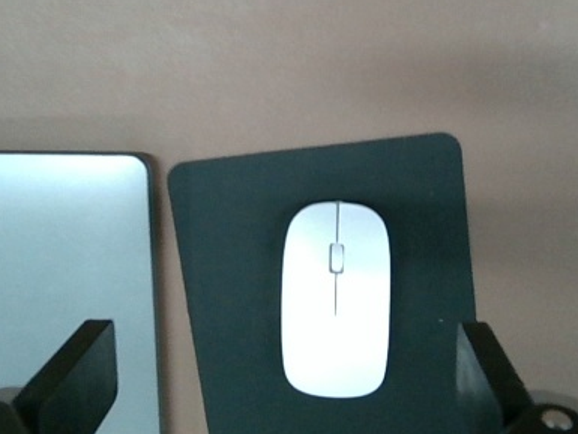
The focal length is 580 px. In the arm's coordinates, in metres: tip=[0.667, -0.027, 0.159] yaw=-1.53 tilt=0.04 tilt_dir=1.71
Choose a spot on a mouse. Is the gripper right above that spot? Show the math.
Mouse: pixel (337, 260)
Spot straight below the gripper: (316, 224)
Gap right in the picture ~ 0.010 m
Gap up in the picture ~ -0.018 m
Picture right, in the arm's axes = (cos(yaw), sin(yaw)) = (cos(-1.53), sin(-1.53)) = (0.041, -0.999)
Picture up, in the arm's axes = (-sin(yaw), cos(yaw)) = (0.999, 0.041)
Move = gap right * picture right + gap up * picture up = 0.010 * (0.041, -0.999) + (-0.018) * (0.999, 0.041) = (-0.018, -0.011) m
New position = tip + move = (0.667, -0.027) + (-0.018, -0.011) = (0.649, -0.038) m
Length of the move = sqrt((-0.018)**2 + (-0.011)**2) = 0.021 m
Lined up (within 0.02 m)? 0.021 >= 0.02, so no
